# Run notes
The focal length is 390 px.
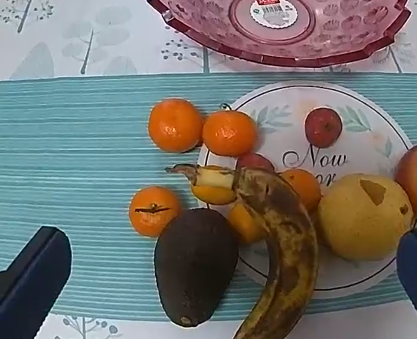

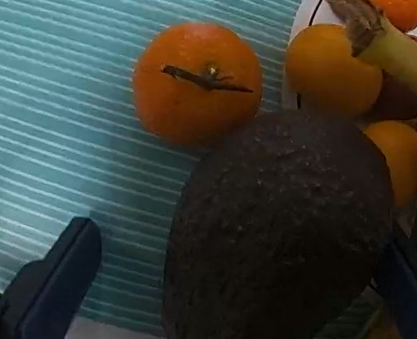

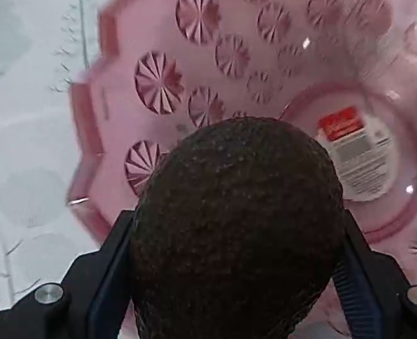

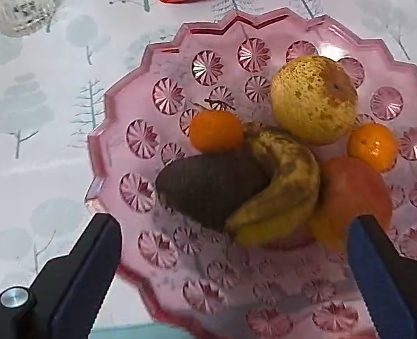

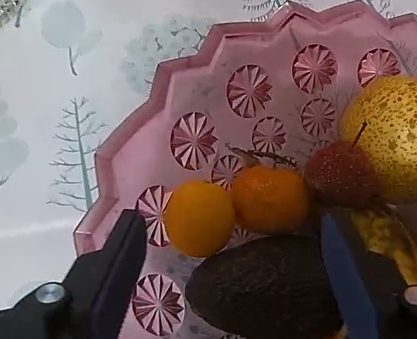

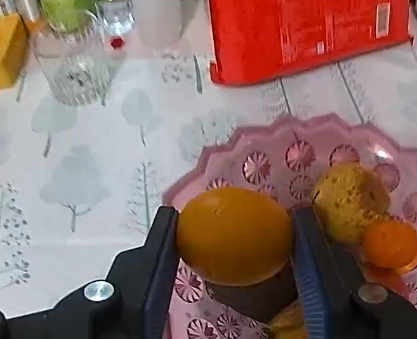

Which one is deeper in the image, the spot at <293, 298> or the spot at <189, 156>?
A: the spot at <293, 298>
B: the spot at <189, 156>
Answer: B
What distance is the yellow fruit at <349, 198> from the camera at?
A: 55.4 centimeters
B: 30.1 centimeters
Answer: B
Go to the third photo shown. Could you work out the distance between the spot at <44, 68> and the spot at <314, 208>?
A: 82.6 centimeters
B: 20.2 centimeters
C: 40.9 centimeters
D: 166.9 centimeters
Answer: B
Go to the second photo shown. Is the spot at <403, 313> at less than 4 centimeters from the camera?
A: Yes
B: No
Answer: B
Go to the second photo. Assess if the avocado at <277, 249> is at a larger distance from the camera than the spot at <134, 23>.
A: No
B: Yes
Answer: A
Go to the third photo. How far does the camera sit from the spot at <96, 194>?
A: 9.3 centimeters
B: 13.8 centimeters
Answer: B
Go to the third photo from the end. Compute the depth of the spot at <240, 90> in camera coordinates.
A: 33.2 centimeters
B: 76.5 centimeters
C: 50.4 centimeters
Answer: A
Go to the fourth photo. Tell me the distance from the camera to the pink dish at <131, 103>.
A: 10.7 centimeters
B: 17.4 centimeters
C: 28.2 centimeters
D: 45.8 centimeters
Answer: C
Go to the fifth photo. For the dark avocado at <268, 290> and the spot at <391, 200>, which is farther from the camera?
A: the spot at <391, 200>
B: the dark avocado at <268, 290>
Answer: A
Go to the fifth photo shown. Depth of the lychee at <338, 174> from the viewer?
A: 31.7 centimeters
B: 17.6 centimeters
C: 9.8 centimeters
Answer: B
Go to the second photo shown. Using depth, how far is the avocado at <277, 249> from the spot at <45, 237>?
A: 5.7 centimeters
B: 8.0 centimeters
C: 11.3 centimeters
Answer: B
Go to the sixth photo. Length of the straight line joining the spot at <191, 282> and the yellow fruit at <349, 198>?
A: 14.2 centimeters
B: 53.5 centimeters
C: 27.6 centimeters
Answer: A
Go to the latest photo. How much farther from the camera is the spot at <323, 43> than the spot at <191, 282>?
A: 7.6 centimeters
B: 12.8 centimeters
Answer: B
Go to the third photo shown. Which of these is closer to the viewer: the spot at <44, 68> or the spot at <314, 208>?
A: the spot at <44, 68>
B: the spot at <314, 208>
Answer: B
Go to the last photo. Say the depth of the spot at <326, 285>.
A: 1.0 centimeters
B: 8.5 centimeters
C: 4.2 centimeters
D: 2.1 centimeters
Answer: B
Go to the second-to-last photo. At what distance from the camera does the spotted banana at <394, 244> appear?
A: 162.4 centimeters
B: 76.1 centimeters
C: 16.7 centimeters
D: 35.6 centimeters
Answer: C
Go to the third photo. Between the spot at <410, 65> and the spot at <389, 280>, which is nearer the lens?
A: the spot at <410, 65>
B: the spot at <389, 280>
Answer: B
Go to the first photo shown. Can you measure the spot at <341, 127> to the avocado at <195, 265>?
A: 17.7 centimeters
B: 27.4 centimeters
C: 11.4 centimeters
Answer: A
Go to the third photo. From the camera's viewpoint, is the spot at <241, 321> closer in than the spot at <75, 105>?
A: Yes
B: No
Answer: A
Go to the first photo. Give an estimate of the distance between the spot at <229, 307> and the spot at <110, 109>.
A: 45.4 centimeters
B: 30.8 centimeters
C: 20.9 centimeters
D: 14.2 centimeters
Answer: C
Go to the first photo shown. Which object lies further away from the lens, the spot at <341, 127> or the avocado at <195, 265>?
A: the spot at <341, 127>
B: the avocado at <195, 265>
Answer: A
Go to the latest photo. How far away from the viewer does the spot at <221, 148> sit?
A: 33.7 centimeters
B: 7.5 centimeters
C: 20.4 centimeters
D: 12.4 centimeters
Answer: A
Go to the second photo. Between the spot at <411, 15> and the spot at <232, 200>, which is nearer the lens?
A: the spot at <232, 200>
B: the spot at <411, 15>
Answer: A
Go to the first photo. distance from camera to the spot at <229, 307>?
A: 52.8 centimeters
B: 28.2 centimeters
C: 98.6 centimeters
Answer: B
